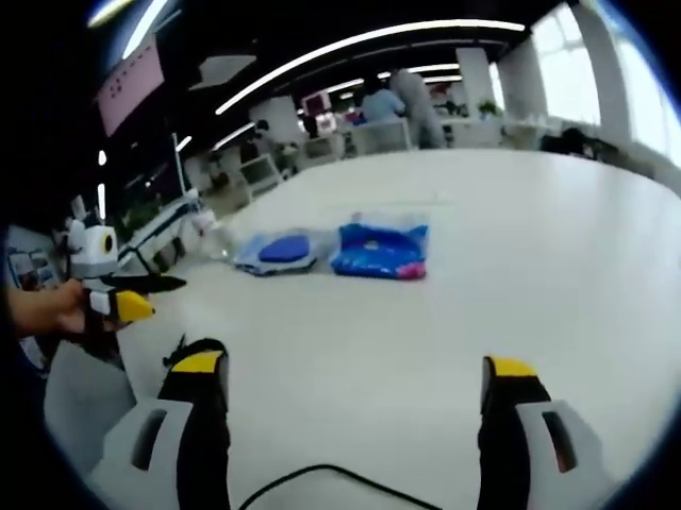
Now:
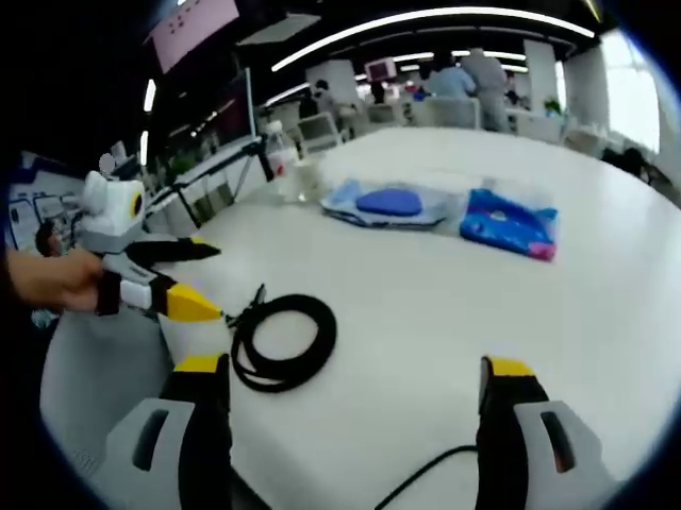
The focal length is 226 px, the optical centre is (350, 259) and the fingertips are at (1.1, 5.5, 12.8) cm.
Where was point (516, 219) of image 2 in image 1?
[389, 244]
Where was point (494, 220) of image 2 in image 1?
[366, 250]
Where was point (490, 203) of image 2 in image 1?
[360, 235]
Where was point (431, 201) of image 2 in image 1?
[317, 242]
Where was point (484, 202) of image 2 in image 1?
[355, 235]
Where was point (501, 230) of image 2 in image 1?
[370, 259]
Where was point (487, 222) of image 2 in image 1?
[358, 254]
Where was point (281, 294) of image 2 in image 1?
[197, 339]
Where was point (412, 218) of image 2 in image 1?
[295, 262]
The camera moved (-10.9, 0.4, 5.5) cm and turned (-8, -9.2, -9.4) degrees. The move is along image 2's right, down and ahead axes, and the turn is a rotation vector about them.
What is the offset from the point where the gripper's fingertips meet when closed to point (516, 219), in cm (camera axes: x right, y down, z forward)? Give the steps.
Match in image 1: (389, 244)
Lens distortion: too large to triangulate
Depth by eye ~ 23.1 cm
Right of the camera ~ 21.4 cm
Down from the camera ~ -5.2 cm
From the fingertips = (right, down, depth) - fingertips = (21.4, -5.2, 23.1) - (1.1, 5.5, 12.8) = (20.3, -10.7, 10.3) cm
Between the fingers? no
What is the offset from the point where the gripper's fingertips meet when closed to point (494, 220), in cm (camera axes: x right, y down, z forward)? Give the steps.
Match in image 1: (366, 250)
Lens distortion: too large to triangulate
Depth by eye ~ 24.4 cm
Right of the camera ~ 18.4 cm
Down from the camera ~ -5.0 cm
From the fingertips = (right, down, depth) - fingertips = (18.4, -5.0, 24.4) - (1.1, 5.5, 12.8) = (17.3, -10.5, 11.6) cm
Between the fingers? no
